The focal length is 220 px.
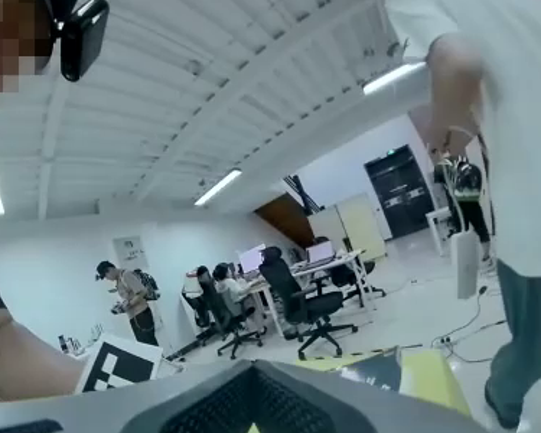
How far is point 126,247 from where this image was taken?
10.241ft

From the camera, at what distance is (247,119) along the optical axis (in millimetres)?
3071

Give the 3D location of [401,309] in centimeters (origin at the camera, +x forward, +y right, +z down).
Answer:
(206.6, 146.4, 96.4)

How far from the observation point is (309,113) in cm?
347.0

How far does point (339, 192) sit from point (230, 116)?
5.509 metres

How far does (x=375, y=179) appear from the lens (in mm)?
7582

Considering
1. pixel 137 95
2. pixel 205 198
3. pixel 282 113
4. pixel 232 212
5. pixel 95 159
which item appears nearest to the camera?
pixel 137 95

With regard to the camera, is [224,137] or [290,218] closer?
[224,137]

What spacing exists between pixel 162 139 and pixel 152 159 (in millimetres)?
456

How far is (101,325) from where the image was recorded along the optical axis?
236.4 cm

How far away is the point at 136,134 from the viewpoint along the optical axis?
236.9 centimetres

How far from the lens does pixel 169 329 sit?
10.115 ft

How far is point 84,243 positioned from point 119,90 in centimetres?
239.6

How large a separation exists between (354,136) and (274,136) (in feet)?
4.621

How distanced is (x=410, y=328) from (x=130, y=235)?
160.30 inches

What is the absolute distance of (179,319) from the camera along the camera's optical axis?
3.320m

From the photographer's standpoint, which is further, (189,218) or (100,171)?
(189,218)

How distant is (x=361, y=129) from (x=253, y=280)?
3.127 metres

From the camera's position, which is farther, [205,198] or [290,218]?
[290,218]

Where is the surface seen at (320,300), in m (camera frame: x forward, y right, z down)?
(1.958, 0.496, 0.794)

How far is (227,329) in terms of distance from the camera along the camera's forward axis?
243.5cm

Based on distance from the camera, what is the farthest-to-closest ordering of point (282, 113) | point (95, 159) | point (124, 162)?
point (282, 113)
point (124, 162)
point (95, 159)

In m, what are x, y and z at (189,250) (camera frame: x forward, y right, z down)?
(4.180, -1.638, 0.660)
